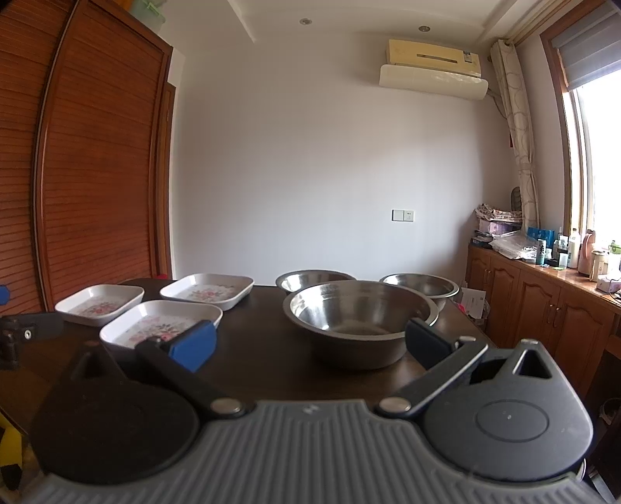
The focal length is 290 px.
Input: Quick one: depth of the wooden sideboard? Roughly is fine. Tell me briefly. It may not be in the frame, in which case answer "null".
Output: I'd estimate 1.2 m.
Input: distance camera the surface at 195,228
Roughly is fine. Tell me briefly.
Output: Approximately 2.6 m.
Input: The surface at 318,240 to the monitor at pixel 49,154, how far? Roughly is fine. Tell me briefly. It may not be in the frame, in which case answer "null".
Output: null
